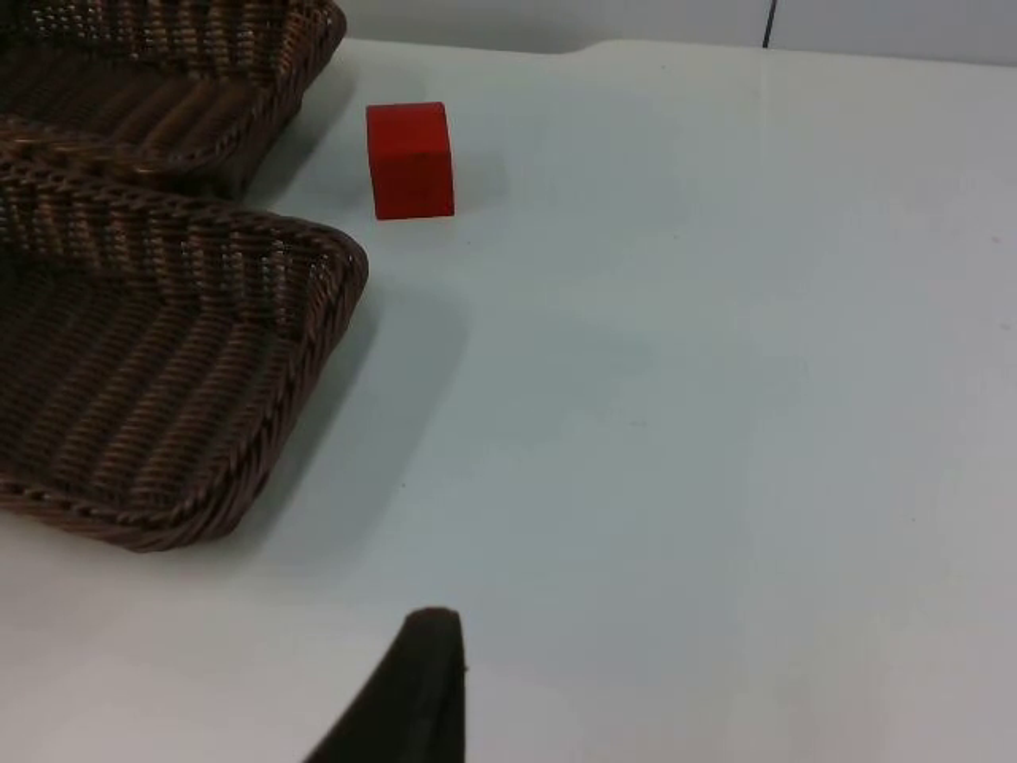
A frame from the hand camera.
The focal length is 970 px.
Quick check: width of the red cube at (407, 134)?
About 4.7 cm
